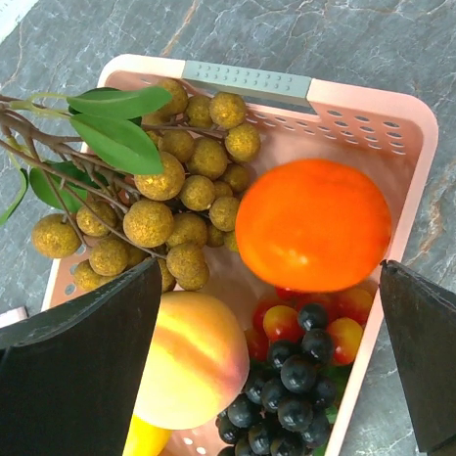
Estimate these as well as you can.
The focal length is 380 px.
**Question:** Must the jaws be moved left so they line up with the basket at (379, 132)? Return a boolean.
**Answer:** false

**Question:** how far is the hand from the glossy orange fruit at the finger tips
Tell me briefly.
**Answer:** Around 1.9 inches to the glossy orange fruit.

